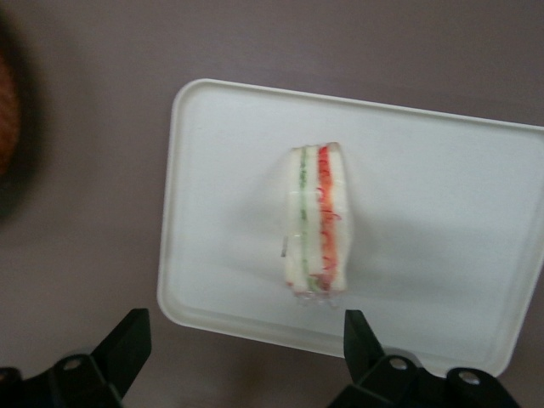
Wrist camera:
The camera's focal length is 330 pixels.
What's the depth of the spot at pixel <170, 150> in this frame?
33.9 centimetres
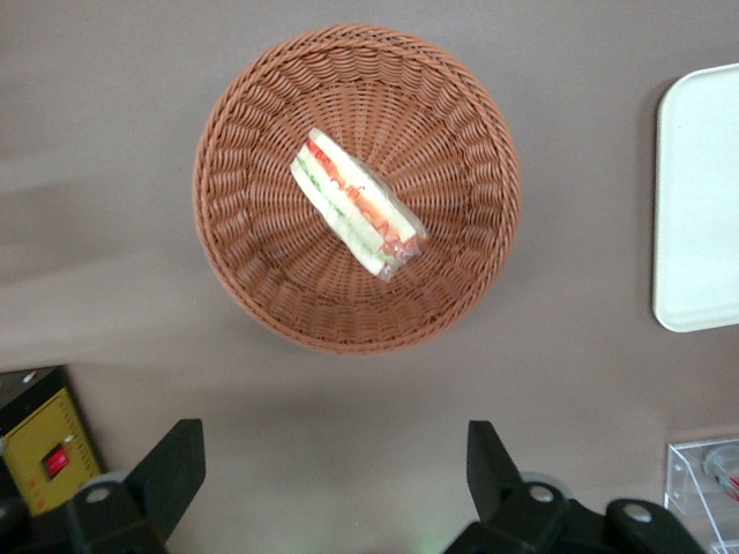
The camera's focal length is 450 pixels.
What's the depth of the spot at pixel <394, 373> in this frame?
51.7 centimetres
